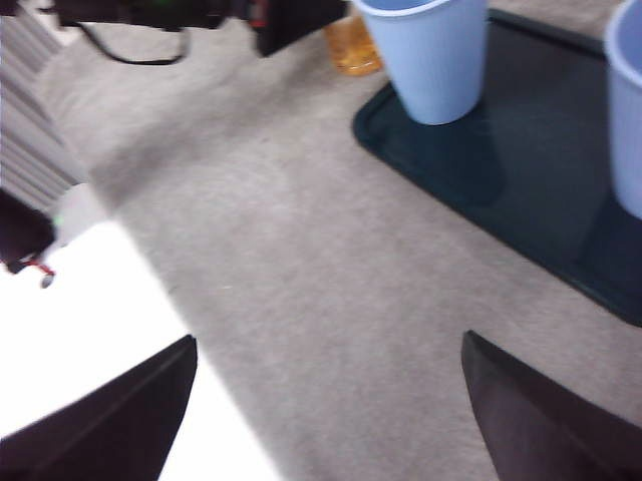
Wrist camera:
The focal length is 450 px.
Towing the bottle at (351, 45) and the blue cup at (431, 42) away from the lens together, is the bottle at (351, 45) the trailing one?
no
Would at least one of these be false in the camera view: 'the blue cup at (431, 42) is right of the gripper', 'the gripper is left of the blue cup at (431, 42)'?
no
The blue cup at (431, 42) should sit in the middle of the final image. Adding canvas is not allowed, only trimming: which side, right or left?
left
